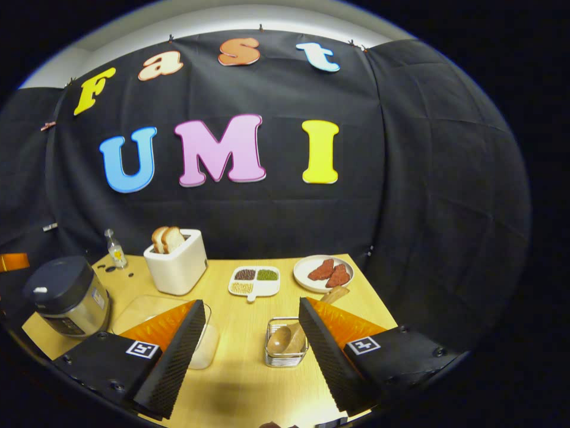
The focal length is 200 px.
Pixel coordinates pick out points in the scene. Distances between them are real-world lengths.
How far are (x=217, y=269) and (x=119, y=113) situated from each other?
932 millimetres

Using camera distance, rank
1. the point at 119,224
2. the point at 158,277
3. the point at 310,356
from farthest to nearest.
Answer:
the point at 119,224, the point at 158,277, the point at 310,356

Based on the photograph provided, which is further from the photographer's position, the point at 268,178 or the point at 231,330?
the point at 268,178

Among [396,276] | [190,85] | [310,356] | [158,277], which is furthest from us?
[396,276]

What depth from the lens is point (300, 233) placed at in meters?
0.831

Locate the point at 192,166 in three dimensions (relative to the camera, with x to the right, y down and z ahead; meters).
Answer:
(-0.356, -0.216, 0.661)

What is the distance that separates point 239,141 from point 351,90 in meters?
0.649

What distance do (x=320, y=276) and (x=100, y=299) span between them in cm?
65.6

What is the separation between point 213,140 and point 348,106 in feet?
2.106

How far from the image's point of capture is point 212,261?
2.255ft

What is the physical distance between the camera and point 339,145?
763mm

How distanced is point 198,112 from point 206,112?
0.038m

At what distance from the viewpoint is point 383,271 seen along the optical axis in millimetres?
843

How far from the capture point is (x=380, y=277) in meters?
0.856

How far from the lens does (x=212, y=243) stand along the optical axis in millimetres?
765

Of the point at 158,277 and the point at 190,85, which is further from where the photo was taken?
the point at 190,85

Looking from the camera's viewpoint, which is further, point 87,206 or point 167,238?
point 87,206

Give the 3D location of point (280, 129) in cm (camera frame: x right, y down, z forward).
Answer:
(-0.4, -38.0, 69.4)

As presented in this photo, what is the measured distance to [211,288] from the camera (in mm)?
518

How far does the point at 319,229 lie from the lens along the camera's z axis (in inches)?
33.27

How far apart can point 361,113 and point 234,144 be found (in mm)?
634

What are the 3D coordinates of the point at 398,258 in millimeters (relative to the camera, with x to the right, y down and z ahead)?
(554, 226, 767)

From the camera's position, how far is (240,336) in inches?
13.33
